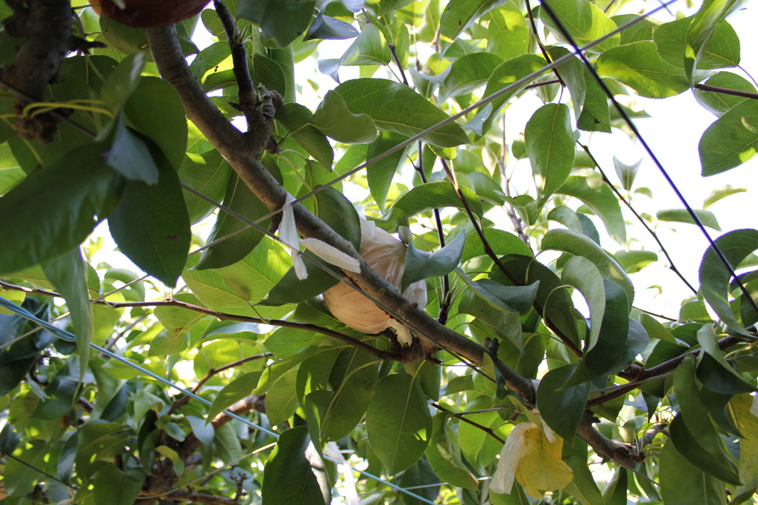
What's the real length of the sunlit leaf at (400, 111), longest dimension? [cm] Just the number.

12.6

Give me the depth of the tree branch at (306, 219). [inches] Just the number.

25.2

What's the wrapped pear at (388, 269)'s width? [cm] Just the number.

9.8

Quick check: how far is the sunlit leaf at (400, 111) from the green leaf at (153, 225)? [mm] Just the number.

269

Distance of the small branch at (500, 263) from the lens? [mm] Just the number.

764

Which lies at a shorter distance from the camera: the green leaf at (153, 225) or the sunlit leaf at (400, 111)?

green leaf

